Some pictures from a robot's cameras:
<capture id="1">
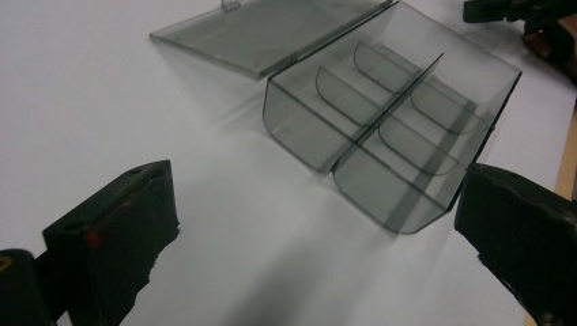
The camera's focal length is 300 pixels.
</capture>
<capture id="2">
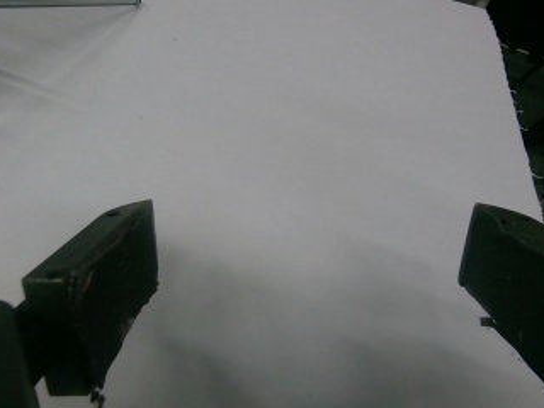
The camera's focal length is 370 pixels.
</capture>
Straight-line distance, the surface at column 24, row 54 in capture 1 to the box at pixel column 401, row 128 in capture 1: 283 mm.
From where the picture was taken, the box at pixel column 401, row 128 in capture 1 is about 237 mm away.
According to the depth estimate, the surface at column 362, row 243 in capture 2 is 148 mm from the camera.
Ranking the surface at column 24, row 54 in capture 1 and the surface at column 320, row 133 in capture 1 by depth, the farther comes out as the surface at column 24, row 54 in capture 1.
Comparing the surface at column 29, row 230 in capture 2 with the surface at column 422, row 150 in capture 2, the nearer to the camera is the surface at column 29, row 230 in capture 2.
